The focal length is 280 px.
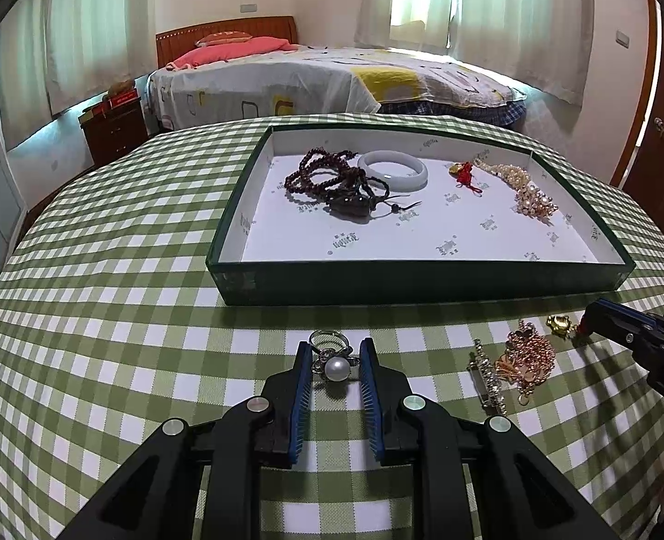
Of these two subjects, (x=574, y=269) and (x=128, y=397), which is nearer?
(x=128, y=397)

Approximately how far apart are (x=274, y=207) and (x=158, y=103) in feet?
6.31

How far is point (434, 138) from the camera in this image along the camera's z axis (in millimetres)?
281

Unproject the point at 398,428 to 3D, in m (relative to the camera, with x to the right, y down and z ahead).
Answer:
(0.018, 0.043, 0.067)

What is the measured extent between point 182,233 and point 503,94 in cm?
153.7

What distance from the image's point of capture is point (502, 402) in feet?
0.36

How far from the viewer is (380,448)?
61 millimetres

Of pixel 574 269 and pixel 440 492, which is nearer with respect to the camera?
pixel 440 492

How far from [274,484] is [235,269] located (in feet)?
0.33

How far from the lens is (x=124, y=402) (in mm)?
108

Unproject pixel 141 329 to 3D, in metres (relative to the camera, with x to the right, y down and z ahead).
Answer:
(-0.115, 0.035, 0.140)

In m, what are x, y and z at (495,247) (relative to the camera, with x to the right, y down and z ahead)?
(0.126, -0.018, 0.192)

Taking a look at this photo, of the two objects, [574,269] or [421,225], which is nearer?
[574,269]

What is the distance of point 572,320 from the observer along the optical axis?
145 millimetres

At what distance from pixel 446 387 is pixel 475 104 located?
3.591 feet

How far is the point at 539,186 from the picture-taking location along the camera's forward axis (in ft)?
0.90

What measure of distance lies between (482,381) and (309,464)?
94 millimetres

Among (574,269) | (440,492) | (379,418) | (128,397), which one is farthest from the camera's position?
(574,269)

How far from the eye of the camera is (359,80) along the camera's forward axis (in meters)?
0.47

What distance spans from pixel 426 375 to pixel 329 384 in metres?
0.05

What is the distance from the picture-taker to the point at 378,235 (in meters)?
0.20

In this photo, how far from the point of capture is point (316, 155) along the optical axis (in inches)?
11.33

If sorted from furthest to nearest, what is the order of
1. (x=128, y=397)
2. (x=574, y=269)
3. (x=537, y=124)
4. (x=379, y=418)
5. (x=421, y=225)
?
(x=537, y=124) > (x=421, y=225) > (x=574, y=269) > (x=128, y=397) > (x=379, y=418)
